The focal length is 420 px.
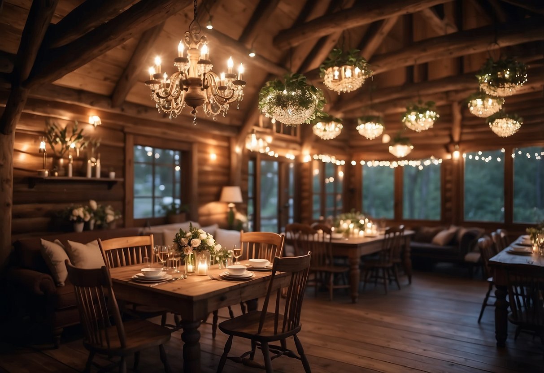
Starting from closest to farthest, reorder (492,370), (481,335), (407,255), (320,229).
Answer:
1. (492,370)
2. (481,335)
3. (320,229)
4. (407,255)

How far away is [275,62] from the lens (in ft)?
25.3

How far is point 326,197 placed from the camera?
34.5ft

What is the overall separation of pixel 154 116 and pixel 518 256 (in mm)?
5206

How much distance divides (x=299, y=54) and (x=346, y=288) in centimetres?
427

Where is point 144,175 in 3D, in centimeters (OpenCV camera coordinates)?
(-206, -17, 675)

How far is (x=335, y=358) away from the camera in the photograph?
148 inches

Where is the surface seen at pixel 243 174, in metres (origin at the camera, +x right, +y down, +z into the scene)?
(-0.57, -0.24, 8.30)

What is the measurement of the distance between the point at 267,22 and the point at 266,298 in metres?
5.42

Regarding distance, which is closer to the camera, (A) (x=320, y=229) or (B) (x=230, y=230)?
(A) (x=320, y=229)

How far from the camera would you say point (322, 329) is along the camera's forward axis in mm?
4613

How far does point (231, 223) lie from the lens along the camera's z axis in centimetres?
770

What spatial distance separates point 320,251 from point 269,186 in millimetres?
3399

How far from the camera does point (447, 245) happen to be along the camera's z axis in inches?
326

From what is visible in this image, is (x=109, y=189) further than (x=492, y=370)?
Yes

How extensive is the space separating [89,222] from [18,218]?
0.78 meters

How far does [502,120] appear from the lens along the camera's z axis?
19.5 ft

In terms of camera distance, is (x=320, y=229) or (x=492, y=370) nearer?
(x=492, y=370)

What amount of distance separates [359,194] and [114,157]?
6.95 metres

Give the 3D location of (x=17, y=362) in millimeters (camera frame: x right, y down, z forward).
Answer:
(-2239, 1543, 3680)

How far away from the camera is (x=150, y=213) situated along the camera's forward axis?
6832 mm

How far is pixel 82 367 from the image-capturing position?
358 cm

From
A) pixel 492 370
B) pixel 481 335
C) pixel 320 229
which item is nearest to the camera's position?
pixel 492 370
